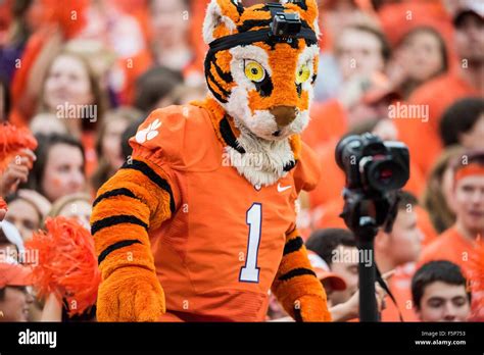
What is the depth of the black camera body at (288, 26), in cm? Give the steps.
Opposite edges: (270, 24), (301, 24)
Actual size: about 5.9 cm
Size in the image = 301 - 270 = 31 px
Focal length: about 1300 px
Distance from the camera = focal length * actual size / size in the image = 1300 * 5.9 / 31 = 247.4 cm
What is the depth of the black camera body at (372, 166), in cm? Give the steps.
Opposite edges: (335, 161), (409, 161)
Actual size: about 14.6 cm
Size in the image = 409 - 335 = 74 px
Distance from the camera = focal length * actual size / size in the image = 1300 * 14.6 / 74 = 256.5 cm
